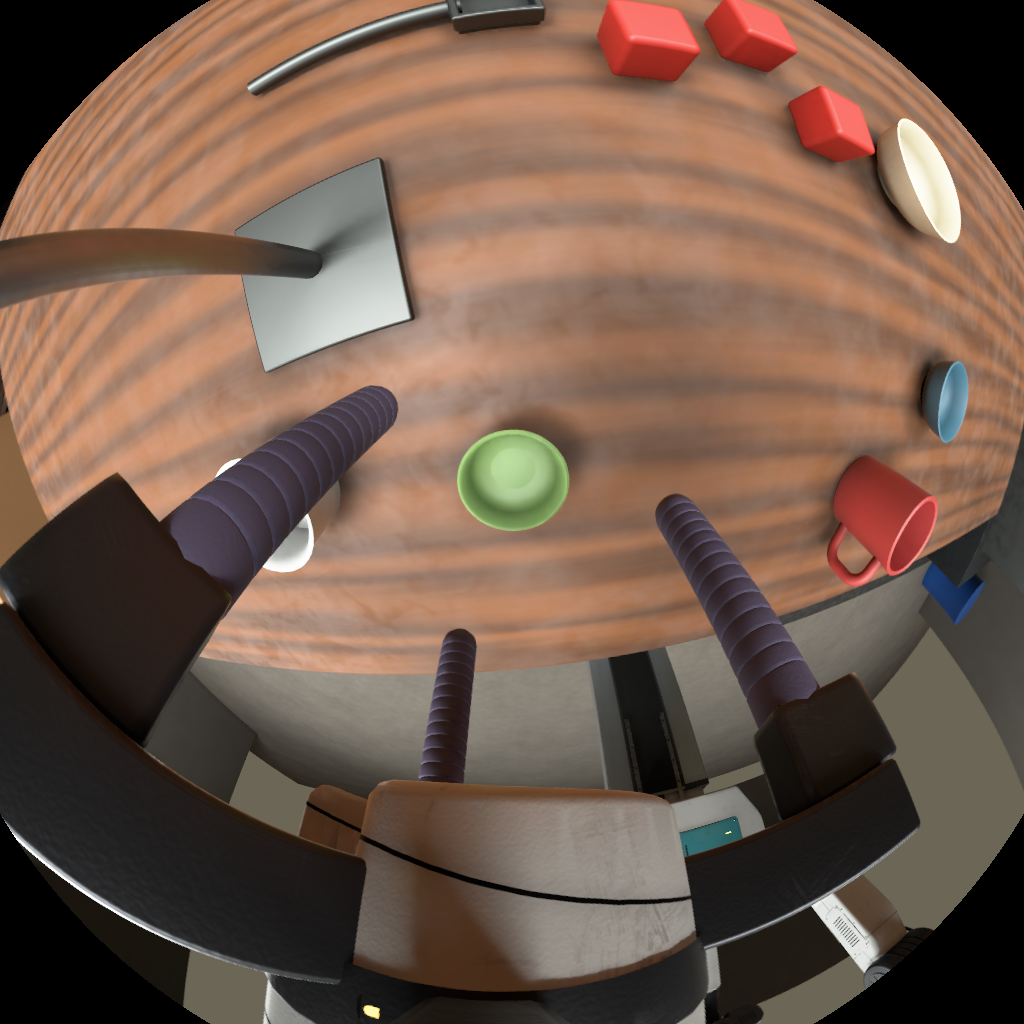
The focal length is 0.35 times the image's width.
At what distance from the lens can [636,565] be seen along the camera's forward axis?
0.882 feet

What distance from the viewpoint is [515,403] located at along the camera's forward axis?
0.21m

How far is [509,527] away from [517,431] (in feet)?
0.20

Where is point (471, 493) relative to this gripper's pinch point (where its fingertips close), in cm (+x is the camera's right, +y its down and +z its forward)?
(-2.2, -1.8, 7.4)

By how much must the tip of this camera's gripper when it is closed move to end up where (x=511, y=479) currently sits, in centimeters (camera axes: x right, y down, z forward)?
(0.2, -2.7, 8.4)

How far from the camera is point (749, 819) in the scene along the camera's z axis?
14.80 inches

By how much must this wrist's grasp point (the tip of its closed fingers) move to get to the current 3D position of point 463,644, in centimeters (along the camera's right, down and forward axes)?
(-2.0, 5.4, 1.6)

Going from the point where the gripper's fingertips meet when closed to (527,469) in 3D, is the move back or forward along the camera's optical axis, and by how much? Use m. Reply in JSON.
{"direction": "forward", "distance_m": 0.081}

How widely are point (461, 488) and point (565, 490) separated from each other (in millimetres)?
60

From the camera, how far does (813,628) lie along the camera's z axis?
1.65 metres

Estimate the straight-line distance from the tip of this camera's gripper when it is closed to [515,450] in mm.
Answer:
86

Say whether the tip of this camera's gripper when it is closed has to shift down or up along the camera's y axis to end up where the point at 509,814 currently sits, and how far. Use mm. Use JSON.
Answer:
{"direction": "down", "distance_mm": 26}

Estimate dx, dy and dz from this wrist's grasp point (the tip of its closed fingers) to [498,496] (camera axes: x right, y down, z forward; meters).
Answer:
(-0.006, -0.017, 0.088)

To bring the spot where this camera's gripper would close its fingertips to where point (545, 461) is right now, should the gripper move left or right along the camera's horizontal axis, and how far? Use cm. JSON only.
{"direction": "right", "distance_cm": 2.3}

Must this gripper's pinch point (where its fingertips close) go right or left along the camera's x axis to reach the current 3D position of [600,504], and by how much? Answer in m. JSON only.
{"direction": "right", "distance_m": 0.064}

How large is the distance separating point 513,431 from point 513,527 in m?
0.06

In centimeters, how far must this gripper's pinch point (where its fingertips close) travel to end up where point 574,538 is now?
12.5

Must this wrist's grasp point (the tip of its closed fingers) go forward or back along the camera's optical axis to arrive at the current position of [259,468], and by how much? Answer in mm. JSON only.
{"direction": "back", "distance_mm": 91}

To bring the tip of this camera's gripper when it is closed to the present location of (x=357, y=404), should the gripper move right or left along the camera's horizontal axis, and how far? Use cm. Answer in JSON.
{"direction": "left", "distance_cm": 3.8}

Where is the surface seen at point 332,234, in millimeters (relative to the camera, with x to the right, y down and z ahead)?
(-103, -159, 144)
